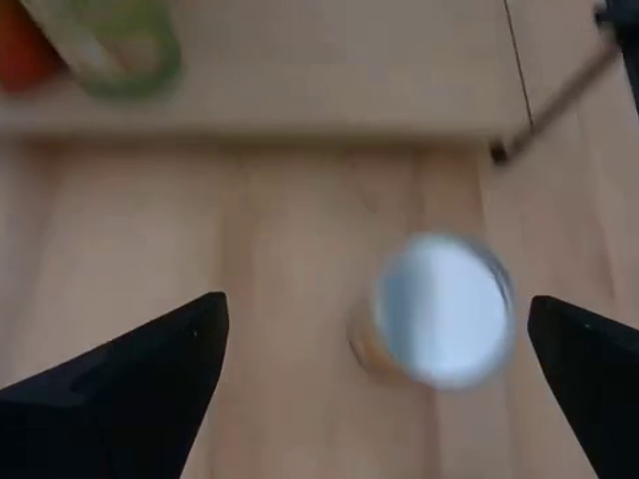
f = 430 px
[request] how do i move the hand so it points straight at the can located at x=433, y=327, left/right and up/down
No need to be exact. Tell me briefly.
[reply] The offset is 3 cm right and 4 cm down.
[request] Estimate how much forward motion is left before the fingertips come level with the can located at x=433, y=327. No need to be exact. Tell me briefly.
[reply] About 7 cm.
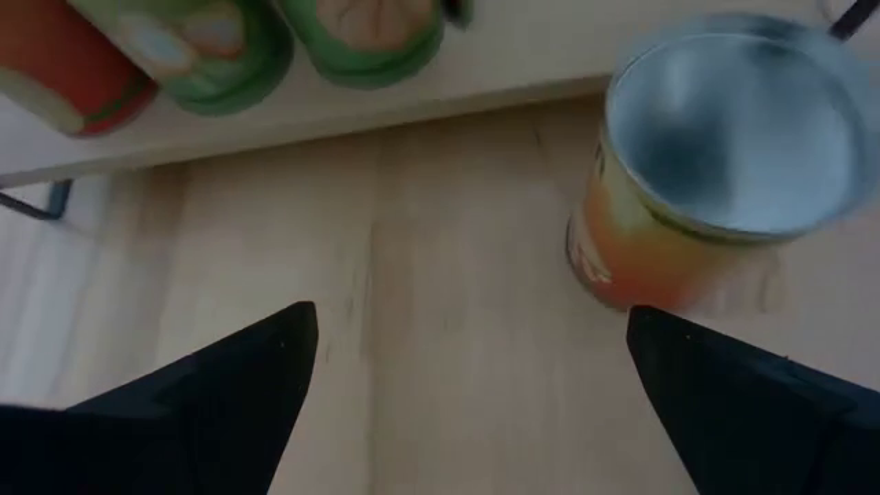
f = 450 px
[request] how do i move the hand so it points straight at the green-labelled can located at x=371, y=39, left/right and up/down
No need to be exact. Tell me briefly.
[reply] The offset is 4 cm left and 8 cm up.
[request] Estimate how much forward motion is left before the fingertips come level with the green-labelled can located at x=371, y=39. No need to be exact. Tell me briefly.
[reply] About 10 cm.
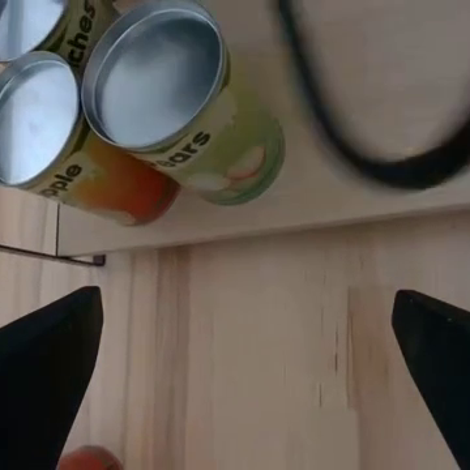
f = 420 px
[request] how do i move the hand so it points straight at the silver-topped can located at x=58, y=26, left/right and up/down
No need to be exact. Tell me briefly.
[reply] The offset is 9 cm left and 8 cm up.
[request] Estimate how much forward motion is left before the fingertips come level with the silver-topped can located at x=58, y=26. No need to be exact. Tell me briefly.
[reply] About 13 cm.
